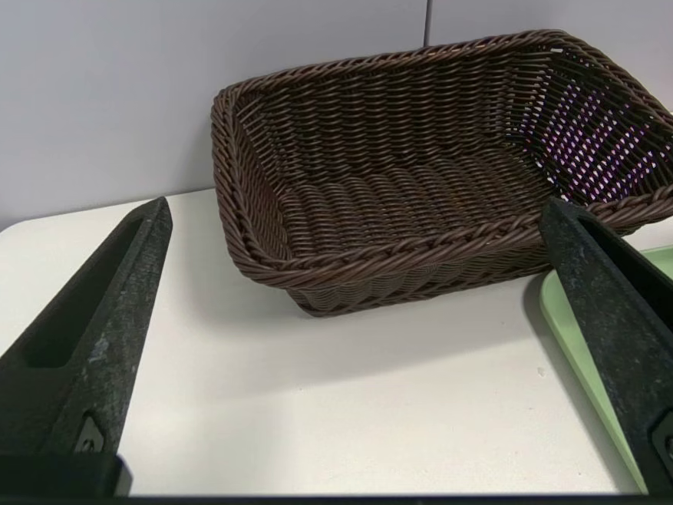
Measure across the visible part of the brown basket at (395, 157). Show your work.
Actual size ≈ 18.7 cm
Edges: (443, 46), (485, 283)
Size in the image = sqrt((485 - 443)^2 + (283 - 46)^2) = 241 px
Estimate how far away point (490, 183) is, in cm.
42.1
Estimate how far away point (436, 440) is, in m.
0.29
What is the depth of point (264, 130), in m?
0.40
